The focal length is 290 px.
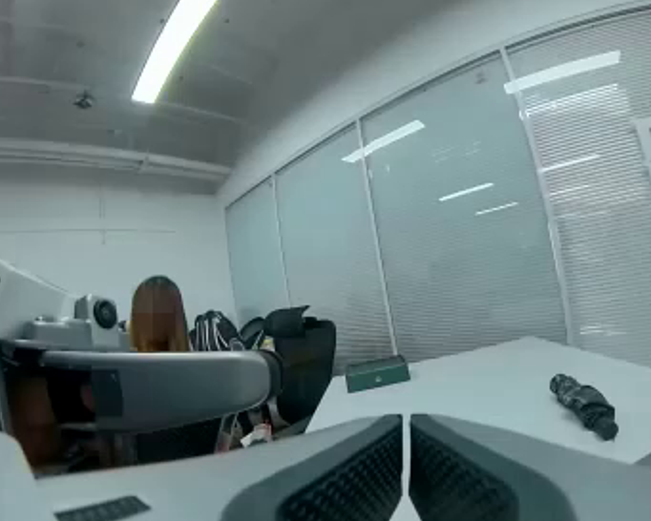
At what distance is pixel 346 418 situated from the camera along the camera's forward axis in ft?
2.616

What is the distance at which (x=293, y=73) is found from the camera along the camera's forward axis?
2.455 meters

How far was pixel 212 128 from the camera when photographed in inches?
135.29

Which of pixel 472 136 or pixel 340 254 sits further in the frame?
pixel 340 254

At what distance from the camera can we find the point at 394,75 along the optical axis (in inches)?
67.56

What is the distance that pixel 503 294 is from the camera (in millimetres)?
1282

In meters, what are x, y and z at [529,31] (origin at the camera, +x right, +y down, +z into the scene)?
(1.004, -1.279, 1.054)

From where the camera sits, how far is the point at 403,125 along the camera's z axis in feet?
5.507

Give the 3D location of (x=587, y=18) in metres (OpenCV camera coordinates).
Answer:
(1.220, -1.298, 0.814)

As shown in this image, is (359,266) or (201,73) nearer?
(359,266)

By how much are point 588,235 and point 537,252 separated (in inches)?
10.48

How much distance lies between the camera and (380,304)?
183.9cm

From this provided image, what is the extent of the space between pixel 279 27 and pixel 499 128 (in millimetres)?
2211

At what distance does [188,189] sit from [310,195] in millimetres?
1666

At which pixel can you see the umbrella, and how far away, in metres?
[583, 407], 0.385 metres

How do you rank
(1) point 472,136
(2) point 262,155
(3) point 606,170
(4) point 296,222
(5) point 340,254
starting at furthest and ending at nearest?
(2) point 262,155, (4) point 296,222, (5) point 340,254, (1) point 472,136, (3) point 606,170

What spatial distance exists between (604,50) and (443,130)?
3.241 ft

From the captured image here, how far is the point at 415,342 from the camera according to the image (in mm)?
1669
